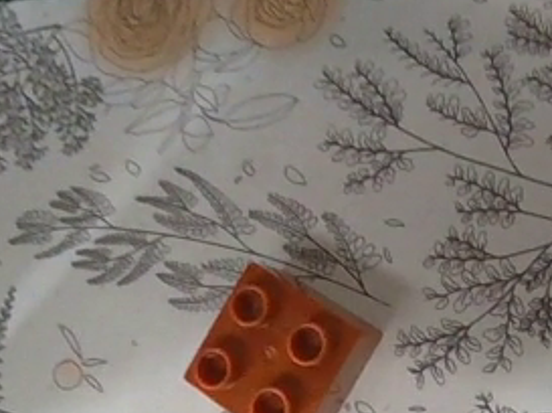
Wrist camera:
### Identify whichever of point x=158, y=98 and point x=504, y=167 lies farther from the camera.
point x=158, y=98

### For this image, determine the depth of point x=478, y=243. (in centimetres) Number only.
18.3

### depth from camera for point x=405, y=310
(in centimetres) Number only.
18.7

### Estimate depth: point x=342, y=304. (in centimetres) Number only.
19.3

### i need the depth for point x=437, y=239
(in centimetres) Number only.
18.7

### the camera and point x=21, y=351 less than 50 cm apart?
Yes.

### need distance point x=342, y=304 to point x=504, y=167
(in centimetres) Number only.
5.1

